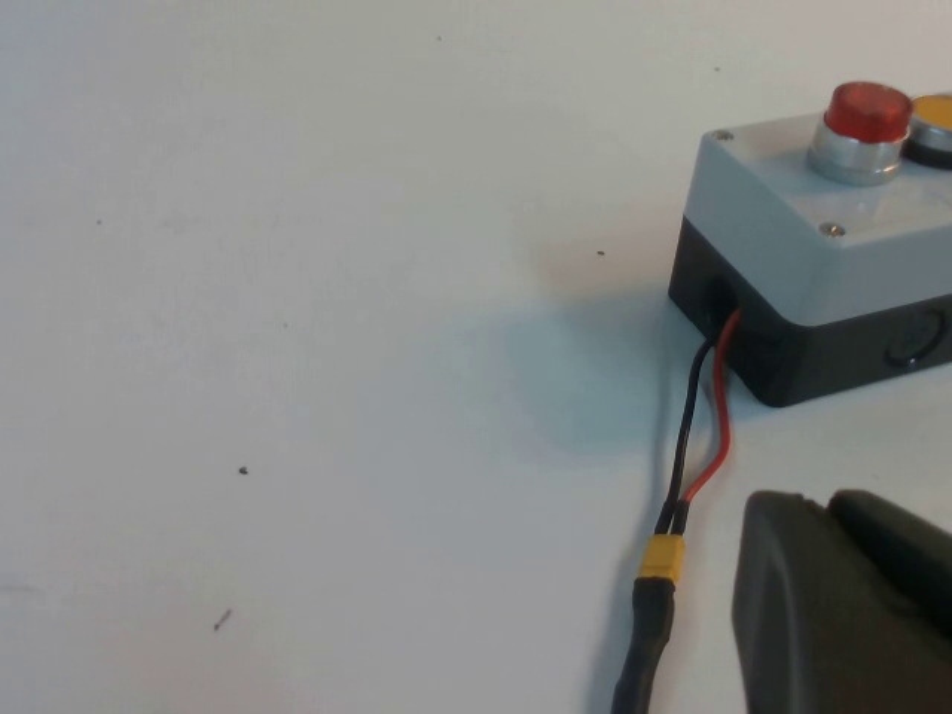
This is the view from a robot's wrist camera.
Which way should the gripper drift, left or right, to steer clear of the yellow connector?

Left.

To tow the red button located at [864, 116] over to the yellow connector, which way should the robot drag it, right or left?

Left.

